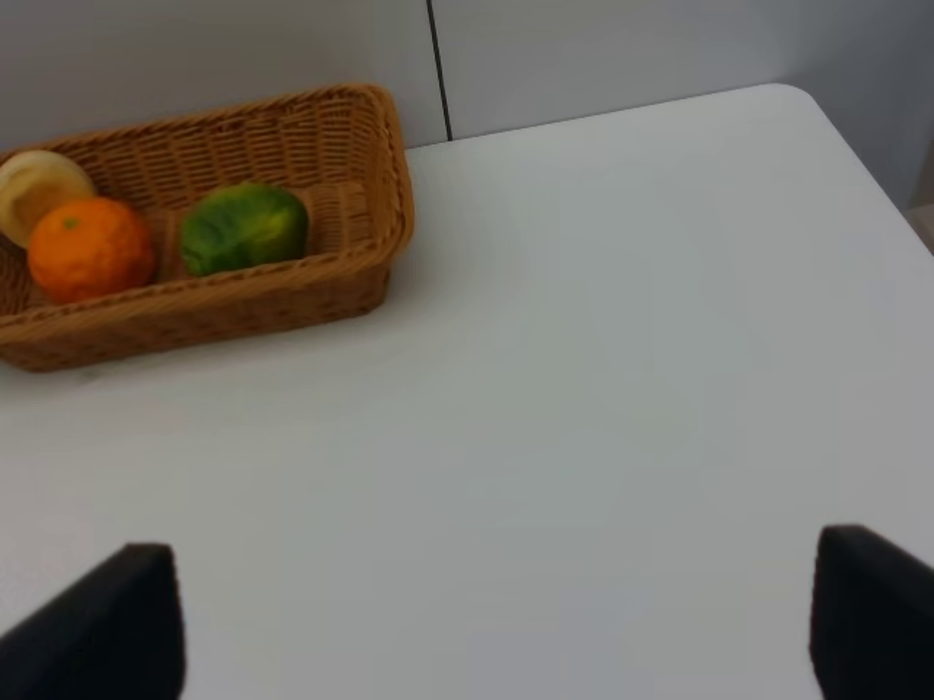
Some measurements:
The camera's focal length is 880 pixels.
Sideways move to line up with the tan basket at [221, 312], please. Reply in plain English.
I'd say 14.7 centimeters left.
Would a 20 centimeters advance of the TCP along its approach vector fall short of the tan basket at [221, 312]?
yes
